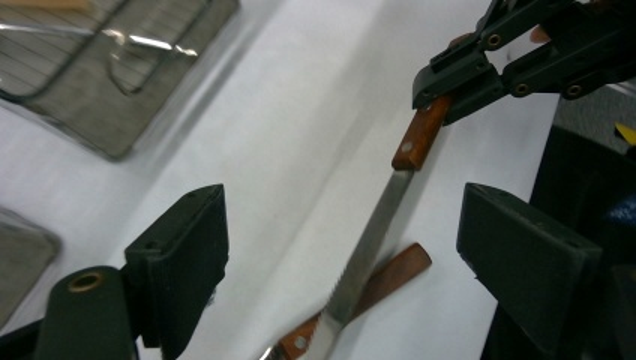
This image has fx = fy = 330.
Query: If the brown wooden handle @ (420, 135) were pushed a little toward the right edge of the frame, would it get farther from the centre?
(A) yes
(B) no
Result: A
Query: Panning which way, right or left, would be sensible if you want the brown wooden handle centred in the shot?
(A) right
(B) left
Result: A
